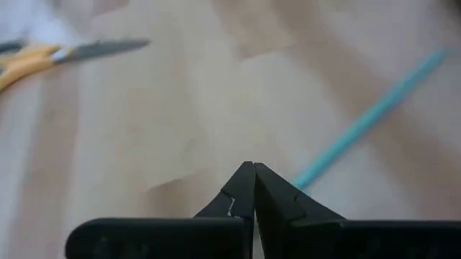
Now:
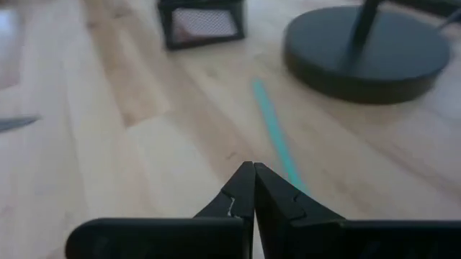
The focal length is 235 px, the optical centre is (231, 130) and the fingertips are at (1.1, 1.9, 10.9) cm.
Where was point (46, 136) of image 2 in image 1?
[157, 62]
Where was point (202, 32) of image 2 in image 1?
out of view
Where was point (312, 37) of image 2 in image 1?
out of view
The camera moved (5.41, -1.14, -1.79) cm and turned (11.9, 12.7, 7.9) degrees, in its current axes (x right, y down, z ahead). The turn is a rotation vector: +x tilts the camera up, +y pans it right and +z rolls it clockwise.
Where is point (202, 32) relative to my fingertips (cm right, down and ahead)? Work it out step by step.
Same point in image 1: out of view, so can't triangulate
Depth by eye ~ 30.1 cm
Right of the camera ~ -3.8 cm
Down from the camera ~ -12.7 cm
Offset = (right, down, depth) - fingertips = (-3.8, -12.7, 30.1) - (1.1, 1.9, 10.9) = (-4.9, -14.6, 19.2) cm
Between the fingers? no
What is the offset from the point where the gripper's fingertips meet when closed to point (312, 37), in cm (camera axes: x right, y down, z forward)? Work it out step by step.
Same point in image 1: out of view, so can't triangulate
Depth by eye ~ 23.9 cm
Right of the camera ~ 8.3 cm
Down from the camera ~ -9.7 cm
Offset = (right, down, depth) - fingertips = (8.3, -9.7, 23.9) - (1.1, 1.9, 10.9) = (7.2, -11.6, 13.0) cm
Between the fingers? no
